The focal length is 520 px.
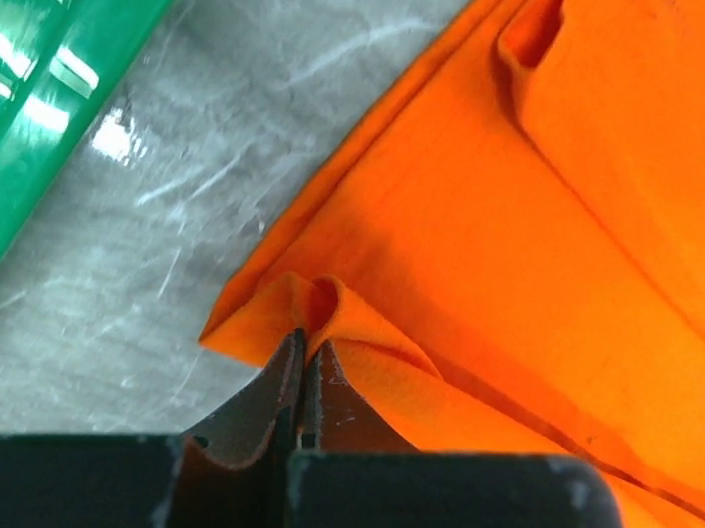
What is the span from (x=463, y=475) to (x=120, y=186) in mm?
151

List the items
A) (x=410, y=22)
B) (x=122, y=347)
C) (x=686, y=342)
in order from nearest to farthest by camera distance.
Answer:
1. (x=410, y=22)
2. (x=122, y=347)
3. (x=686, y=342)

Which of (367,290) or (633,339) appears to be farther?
(633,339)

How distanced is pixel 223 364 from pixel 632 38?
6.90 inches

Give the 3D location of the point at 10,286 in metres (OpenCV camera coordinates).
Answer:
(-0.110, 0.007, 0.162)

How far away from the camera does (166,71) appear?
14.5 centimetres

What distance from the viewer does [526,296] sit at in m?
0.207

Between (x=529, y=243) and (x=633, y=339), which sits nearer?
(x=529, y=243)

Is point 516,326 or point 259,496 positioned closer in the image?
point 259,496

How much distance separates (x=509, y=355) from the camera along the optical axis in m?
0.222

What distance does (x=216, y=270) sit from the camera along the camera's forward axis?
0.177m

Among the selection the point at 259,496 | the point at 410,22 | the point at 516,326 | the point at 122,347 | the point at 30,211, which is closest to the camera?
the point at 259,496

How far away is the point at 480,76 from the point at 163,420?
169mm

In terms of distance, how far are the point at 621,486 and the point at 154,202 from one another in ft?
0.912

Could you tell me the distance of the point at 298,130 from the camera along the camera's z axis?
0.530ft

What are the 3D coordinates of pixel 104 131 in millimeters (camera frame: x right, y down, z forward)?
(-71, -38, 148)

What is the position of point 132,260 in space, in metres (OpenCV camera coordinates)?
(-0.072, -0.001, 0.168)

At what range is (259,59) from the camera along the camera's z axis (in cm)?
14.9

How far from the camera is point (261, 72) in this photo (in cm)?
15.1

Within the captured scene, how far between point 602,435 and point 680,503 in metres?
0.099

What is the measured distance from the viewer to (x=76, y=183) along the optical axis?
0.503ft

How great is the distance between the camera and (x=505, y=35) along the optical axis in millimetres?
154

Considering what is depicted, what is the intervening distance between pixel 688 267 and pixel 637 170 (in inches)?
2.28
